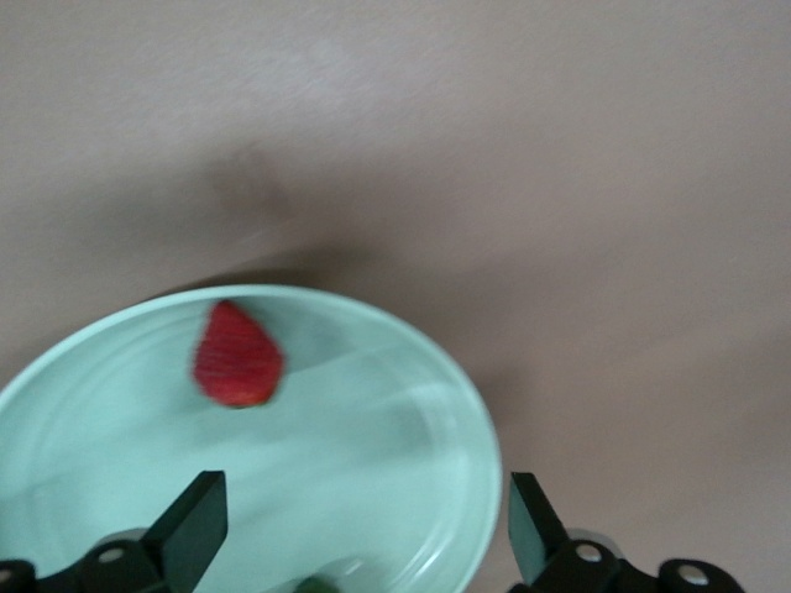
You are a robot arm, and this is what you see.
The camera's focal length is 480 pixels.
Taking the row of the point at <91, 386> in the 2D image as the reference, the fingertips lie below it.
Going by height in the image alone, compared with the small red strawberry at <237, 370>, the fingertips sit lower.
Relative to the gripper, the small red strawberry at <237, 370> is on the left.
